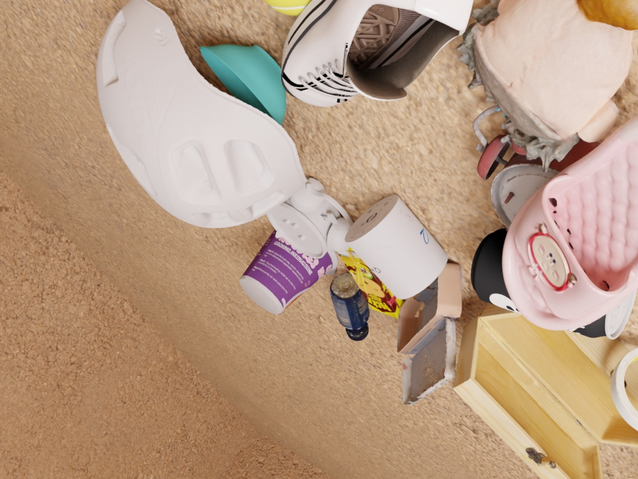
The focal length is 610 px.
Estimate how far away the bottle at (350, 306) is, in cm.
102.1
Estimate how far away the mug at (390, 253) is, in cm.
75.6
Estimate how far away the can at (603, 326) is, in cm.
60.5
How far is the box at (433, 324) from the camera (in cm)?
81.7
